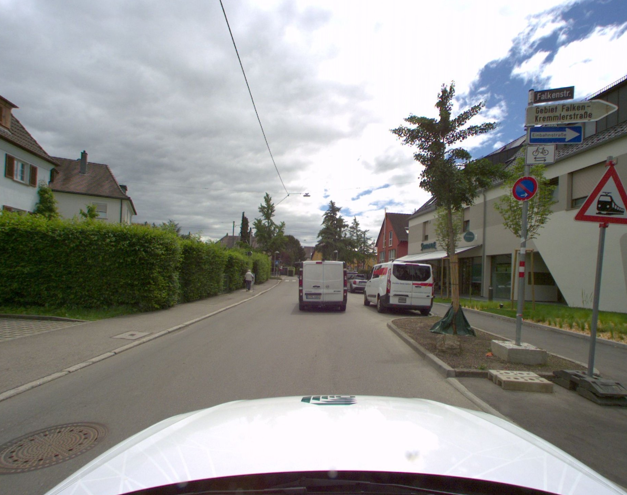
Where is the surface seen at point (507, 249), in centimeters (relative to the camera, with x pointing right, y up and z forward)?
(1131, -16, 1898)

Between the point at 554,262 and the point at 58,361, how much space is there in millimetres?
18890

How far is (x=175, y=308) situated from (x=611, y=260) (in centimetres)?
1716

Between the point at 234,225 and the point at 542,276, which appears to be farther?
the point at 234,225

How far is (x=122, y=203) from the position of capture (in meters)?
32.6

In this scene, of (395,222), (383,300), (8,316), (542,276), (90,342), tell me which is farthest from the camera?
(395,222)

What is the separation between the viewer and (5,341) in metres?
6.15

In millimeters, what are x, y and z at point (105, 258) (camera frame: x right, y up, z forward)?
(-6154, -356, 10030)

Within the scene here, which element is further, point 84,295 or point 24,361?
point 84,295

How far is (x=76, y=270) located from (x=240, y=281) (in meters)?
13.9

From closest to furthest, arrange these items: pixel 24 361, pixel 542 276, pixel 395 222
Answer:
pixel 24 361 → pixel 542 276 → pixel 395 222

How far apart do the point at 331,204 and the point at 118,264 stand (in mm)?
46913

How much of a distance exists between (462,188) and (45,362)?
858 cm

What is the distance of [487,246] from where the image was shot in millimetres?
20749

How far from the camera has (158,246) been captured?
10834mm

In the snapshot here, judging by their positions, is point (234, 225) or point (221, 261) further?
point (234, 225)

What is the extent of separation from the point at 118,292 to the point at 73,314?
1380 millimetres

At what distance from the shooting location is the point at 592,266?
540 inches

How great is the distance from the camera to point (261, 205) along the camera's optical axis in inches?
2129

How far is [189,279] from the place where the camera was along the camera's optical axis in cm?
1417

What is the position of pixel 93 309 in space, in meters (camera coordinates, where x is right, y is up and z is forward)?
(-6.57, -1.85, 10.03)

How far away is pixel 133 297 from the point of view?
10.6m

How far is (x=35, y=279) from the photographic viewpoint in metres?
9.56
